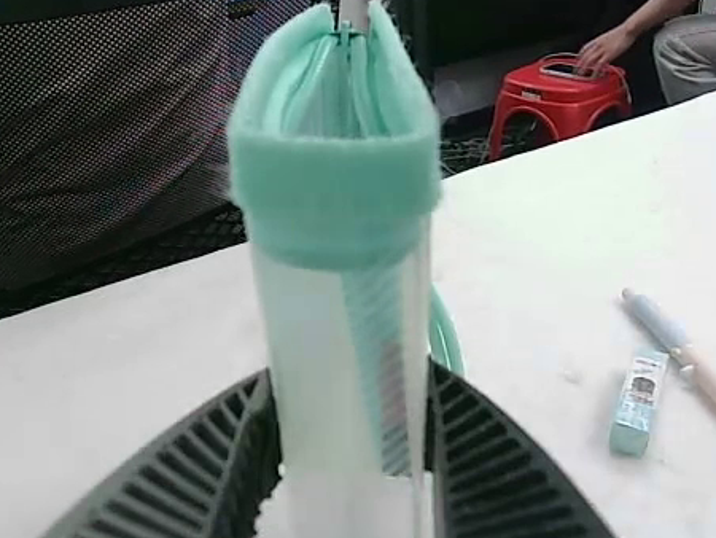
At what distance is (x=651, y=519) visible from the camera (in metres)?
0.299

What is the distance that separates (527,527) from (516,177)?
21.17 inches

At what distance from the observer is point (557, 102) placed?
2.209 metres

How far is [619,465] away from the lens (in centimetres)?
32.6

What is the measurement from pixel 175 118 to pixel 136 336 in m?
0.353

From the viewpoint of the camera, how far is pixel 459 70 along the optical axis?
2714 mm

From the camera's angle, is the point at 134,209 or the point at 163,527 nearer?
the point at 163,527

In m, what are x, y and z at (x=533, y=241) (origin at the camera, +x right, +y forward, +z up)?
(0.124, 0.512, 0.020)

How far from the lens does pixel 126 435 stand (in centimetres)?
37.9

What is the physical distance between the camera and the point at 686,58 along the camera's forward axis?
5.791 feet

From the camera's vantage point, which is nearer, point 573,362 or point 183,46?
point 573,362

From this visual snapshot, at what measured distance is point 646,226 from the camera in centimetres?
51.1

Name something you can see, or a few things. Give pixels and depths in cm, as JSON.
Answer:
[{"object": "small mint eraser", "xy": [640, 401], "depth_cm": 34.4}, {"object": "pale pen", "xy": [712, 379], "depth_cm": 35.8}]

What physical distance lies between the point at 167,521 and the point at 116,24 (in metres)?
0.649

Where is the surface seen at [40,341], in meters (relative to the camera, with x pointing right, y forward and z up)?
(-0.208, 0.468, -0.047)

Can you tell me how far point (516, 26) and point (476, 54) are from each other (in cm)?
20.2

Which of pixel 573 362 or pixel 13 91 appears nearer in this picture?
pixel 573 362

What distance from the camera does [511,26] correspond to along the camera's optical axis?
2751 mm
